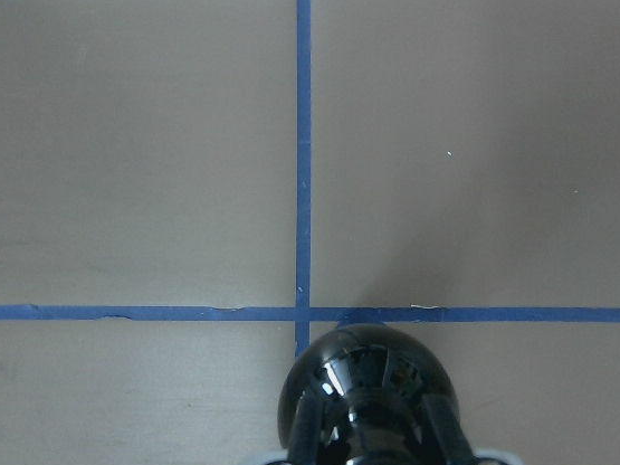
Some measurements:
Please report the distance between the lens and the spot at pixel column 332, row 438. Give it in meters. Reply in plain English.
From the lens, the spot at pixel column 332, row 438 is about 0.147 m away.

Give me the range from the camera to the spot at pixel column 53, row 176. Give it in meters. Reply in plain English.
The depth of the spot at pixel column 53, row 176 is 0.382 m.

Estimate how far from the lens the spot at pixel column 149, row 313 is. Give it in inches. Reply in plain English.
Looking through the camera, the spot at pixel column 149, row 313 is about 14.7 in away.

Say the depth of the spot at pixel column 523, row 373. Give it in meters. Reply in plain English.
Seen from the camera, the spot at pixel column 523, row 373 lies at a depth of 0.356 m.

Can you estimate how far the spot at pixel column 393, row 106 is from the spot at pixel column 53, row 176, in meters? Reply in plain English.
A straight line from the spot at pixel column 53, row 176 to the spot at pixel column 393, row 106 would be 0.250 m long.

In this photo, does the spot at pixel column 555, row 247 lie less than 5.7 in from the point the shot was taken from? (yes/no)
No.

